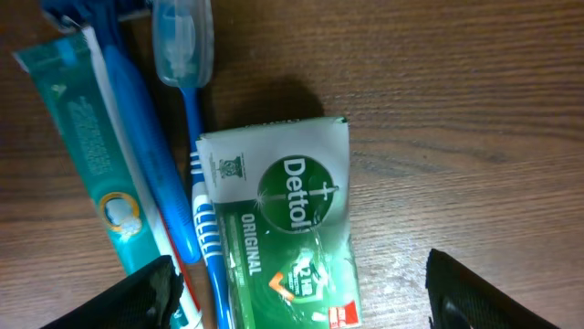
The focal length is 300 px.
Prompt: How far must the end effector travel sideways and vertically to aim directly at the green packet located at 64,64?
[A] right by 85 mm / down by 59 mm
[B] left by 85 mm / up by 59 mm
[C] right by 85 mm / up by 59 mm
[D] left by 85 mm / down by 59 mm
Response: B

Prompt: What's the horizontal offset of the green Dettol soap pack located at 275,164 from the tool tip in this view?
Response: left by 5 mm

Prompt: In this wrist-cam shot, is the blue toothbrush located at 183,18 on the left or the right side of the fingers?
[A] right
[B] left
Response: B

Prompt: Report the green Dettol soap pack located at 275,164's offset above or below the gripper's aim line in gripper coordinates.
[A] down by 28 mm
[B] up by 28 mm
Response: B

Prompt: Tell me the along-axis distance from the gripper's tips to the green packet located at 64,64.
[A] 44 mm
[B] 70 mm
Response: A

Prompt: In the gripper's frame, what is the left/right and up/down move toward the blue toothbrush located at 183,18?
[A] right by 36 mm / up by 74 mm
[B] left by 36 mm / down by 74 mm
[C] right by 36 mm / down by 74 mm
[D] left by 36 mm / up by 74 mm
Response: D

